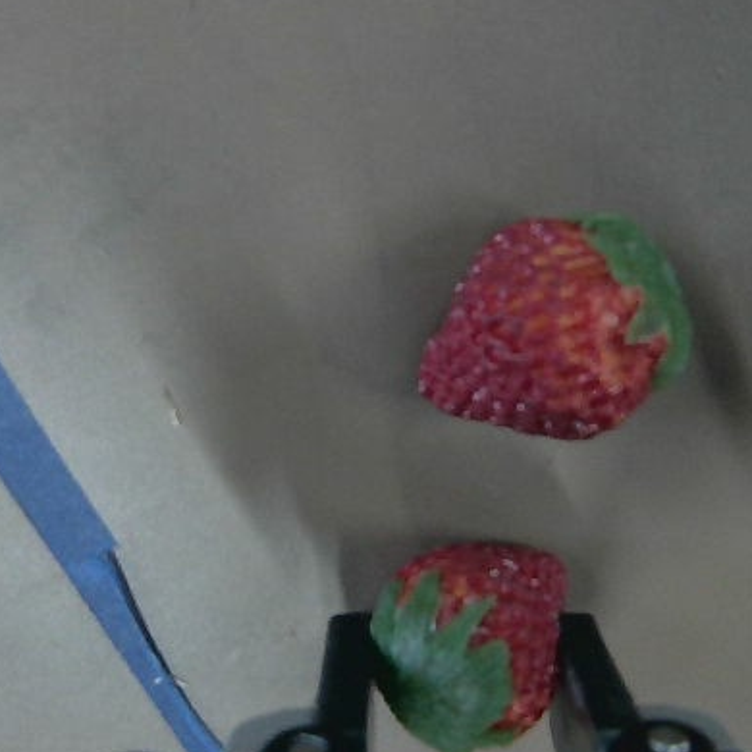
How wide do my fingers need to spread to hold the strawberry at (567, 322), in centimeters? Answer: 3.3 cm
